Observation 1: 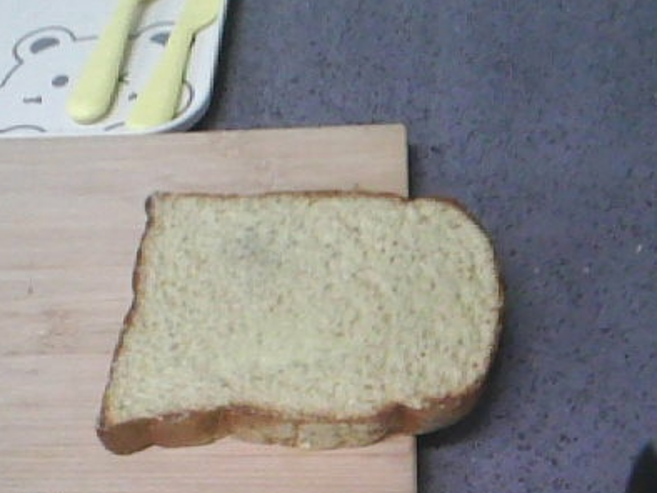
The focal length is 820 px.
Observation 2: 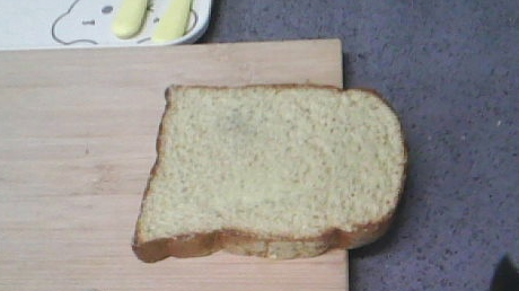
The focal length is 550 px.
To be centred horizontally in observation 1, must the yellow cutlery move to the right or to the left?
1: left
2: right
2
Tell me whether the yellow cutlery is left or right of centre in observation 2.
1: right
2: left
2
